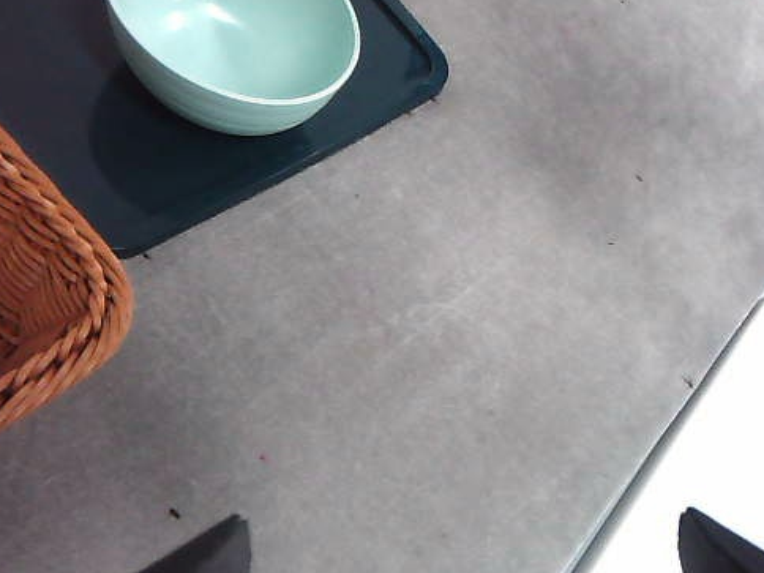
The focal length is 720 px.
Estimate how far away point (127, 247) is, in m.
0.331
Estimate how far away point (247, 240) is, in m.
0.367
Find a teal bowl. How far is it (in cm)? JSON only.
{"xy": [245, 57], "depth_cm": 40.7}
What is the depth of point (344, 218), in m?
0.399
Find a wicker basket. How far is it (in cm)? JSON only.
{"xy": [38, 288], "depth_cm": 27.5}
